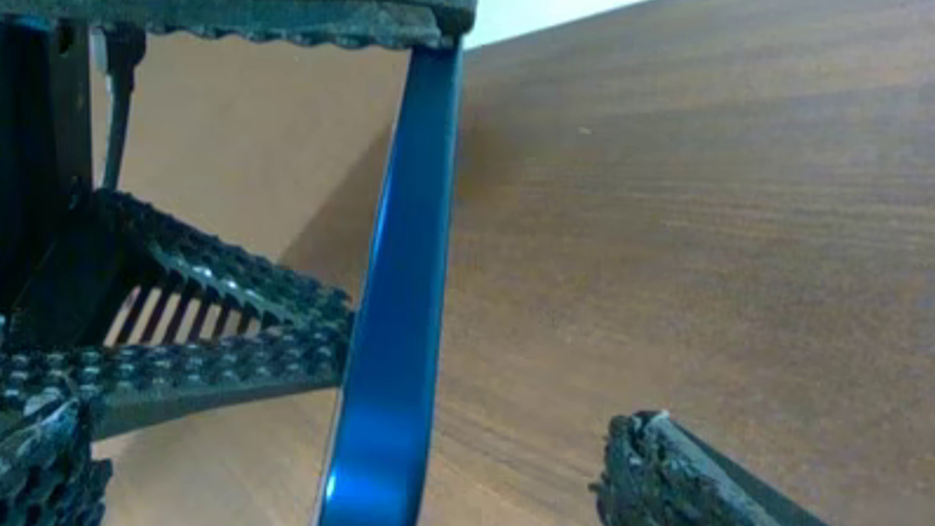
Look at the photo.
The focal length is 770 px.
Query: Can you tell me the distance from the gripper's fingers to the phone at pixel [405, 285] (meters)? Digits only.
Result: 0.027
